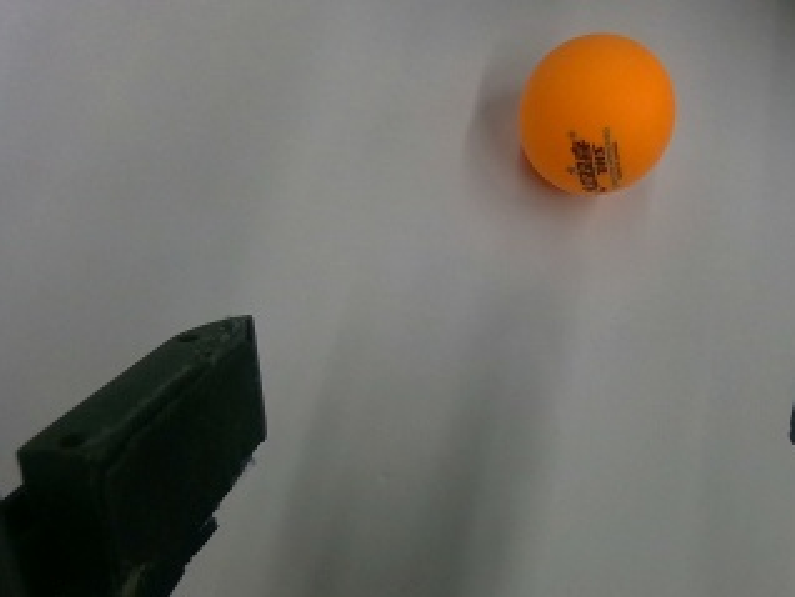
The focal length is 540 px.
The orange ball is roughly 4 centimeters across.
